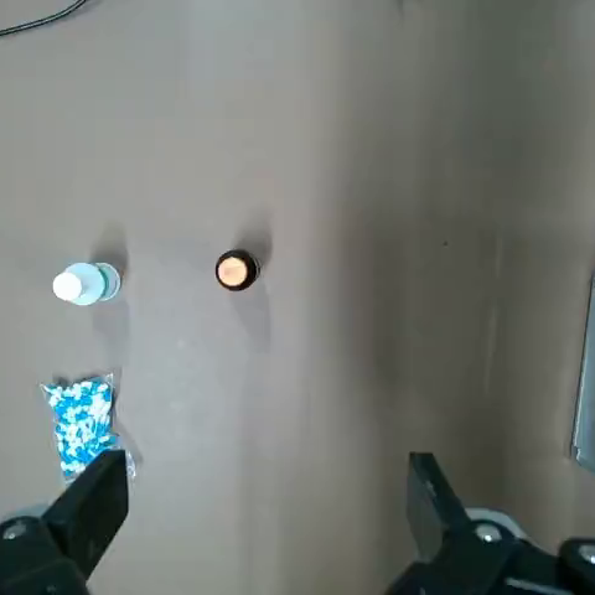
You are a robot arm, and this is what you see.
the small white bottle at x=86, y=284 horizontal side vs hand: left
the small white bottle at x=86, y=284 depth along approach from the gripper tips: 35.0 cm
